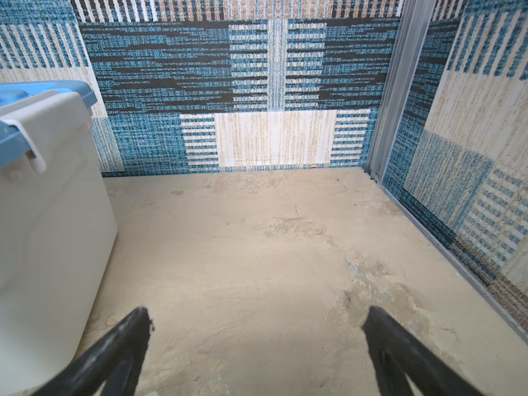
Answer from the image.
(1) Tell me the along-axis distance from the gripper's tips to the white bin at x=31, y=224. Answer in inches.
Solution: 2.6 in in the pointing direction.
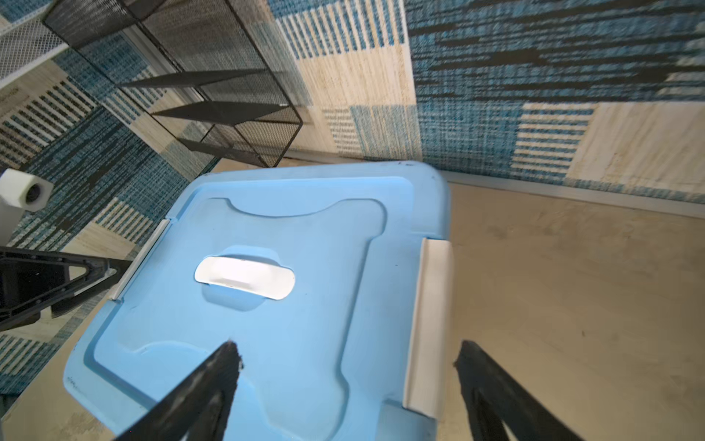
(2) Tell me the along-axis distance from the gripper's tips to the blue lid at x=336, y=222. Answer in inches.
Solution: 5.0 in in the pointing direction.
